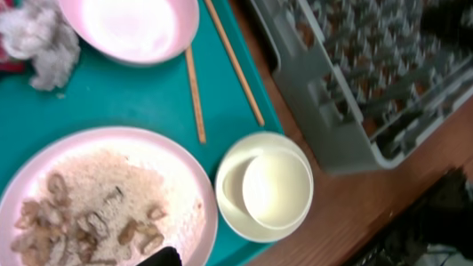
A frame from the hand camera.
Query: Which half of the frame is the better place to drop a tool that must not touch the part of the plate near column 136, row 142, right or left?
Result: right
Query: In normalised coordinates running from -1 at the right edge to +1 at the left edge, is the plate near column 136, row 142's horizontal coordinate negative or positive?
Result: positive
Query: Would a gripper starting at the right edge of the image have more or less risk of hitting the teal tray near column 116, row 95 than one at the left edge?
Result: less
